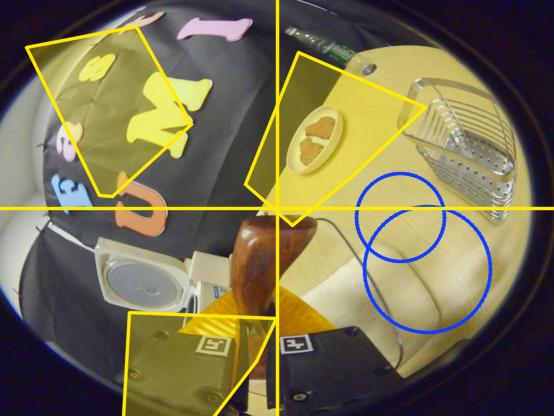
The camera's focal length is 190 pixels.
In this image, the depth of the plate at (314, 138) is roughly 0.458 meters.
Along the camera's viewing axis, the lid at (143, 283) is 0.326 meters out.
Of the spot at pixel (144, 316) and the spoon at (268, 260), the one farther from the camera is the spot at pixel (144, 316).
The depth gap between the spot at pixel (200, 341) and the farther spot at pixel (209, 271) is 0.566 meters.
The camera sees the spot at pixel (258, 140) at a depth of 0.623 meters.
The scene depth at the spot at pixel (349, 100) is 0.372 meters.
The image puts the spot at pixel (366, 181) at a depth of 0.268 meters.
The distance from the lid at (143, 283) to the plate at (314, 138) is 0.613 meters.
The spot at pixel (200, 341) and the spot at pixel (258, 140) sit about 0.662 meters from each other.
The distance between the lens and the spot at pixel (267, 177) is 0.698 meters.
